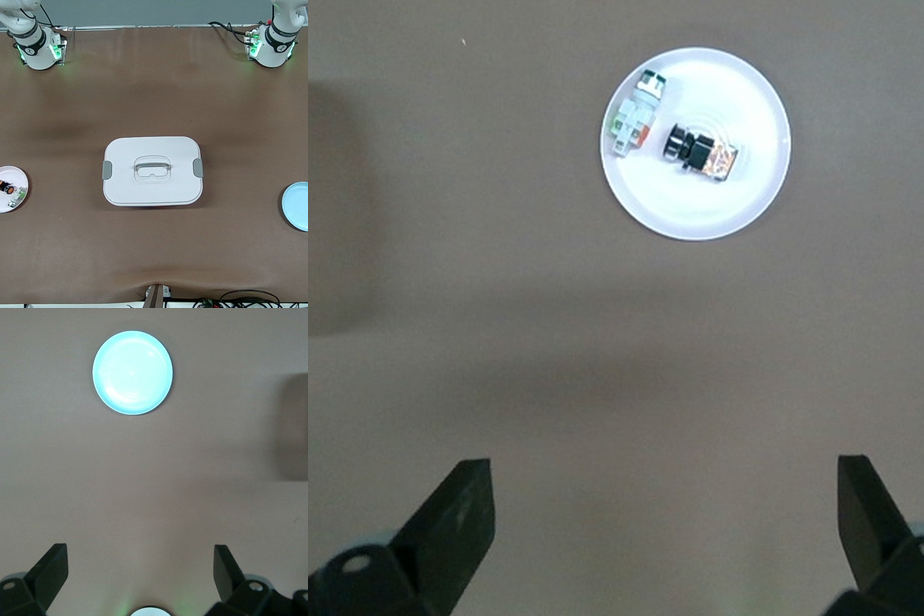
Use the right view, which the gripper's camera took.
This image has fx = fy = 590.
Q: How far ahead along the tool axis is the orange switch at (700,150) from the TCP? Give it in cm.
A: About 41.1 centimetres.
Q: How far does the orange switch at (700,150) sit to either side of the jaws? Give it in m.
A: Around 0.012 metres right.
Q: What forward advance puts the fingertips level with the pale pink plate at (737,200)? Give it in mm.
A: Around 435 millimetres to go.
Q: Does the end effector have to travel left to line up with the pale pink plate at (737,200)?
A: no
